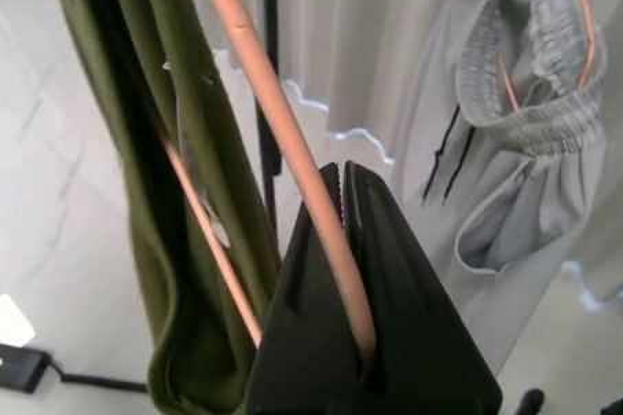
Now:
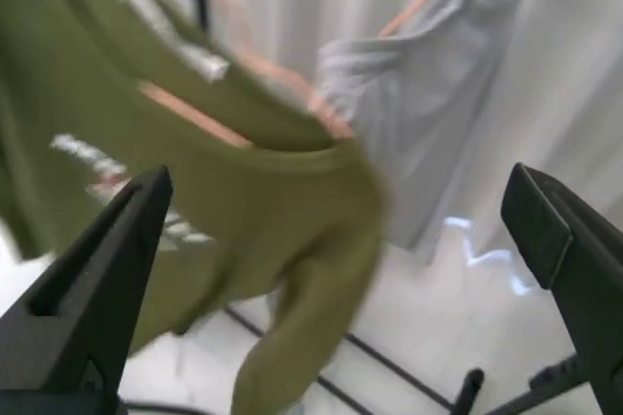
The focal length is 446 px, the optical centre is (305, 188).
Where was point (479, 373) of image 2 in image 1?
[538, 393]
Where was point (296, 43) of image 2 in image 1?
[358, 39]
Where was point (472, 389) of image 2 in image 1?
[531, 409]
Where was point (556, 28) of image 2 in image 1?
out of view
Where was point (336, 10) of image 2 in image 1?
[401, 5]
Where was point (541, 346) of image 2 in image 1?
[610, 371]
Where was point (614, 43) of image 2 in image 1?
out of view
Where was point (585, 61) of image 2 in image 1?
out of view
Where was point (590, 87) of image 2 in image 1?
out of view
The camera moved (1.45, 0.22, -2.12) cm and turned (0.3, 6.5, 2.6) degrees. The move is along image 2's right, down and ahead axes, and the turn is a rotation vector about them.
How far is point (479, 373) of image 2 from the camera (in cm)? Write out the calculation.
Same point in image 1: (538, 393)
Lens distortion: small
Corrected for the turn = (538, 393) rotated by (-0.3, -6.5, -2.6) degrees = (486, 376)
Disparity in x = 486 - 479 = 7 px, too small to triangulate
Depth by eye ≈ 116.9 cm
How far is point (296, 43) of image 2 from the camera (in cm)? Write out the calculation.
Same point in image 1: (358, 39)
Lens distortion: small
Corrected for the turn = (358, 39) rotated by (-0.3, -6.5, -2.6) degrees = (300, 41)
Disparity in x = 300 - 296 = 4 px, too small to triangulate
Depth by eye ≈ 140.0 cm
